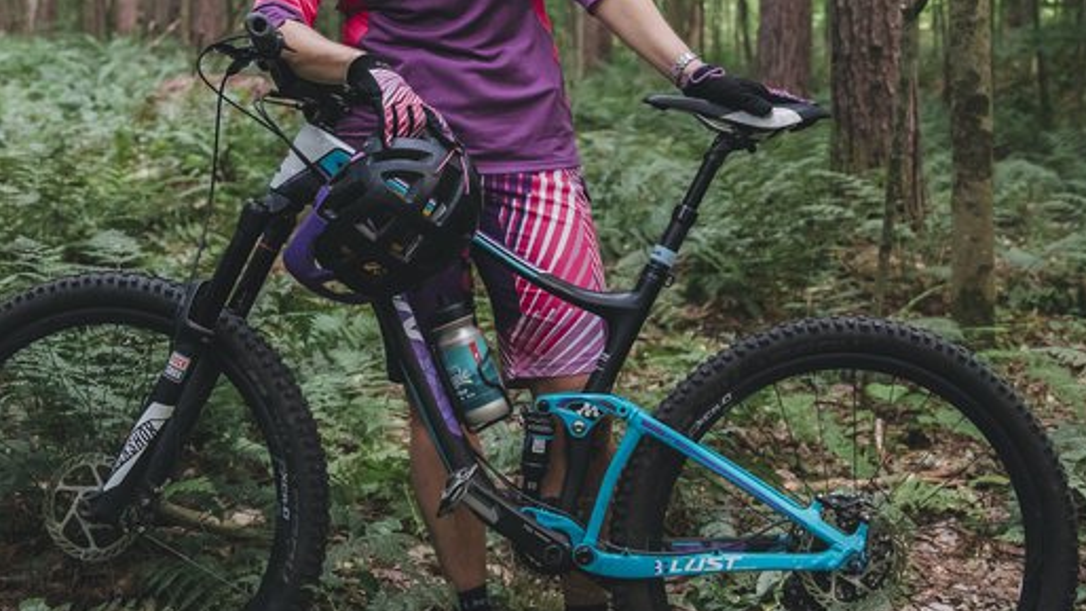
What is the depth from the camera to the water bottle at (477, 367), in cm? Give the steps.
Opposite edges: (450, 306), (496, 423)
Actual span across the view: about 29.6 cm
Span in pixels = sqrt((496 - 450)^2 + (423 - 306)^2) = 126 px
Focal length: about 1210 px
Distance = focal length * actual span / span in pixels = 1210 * 29.6 / 126 = 284.3 cm
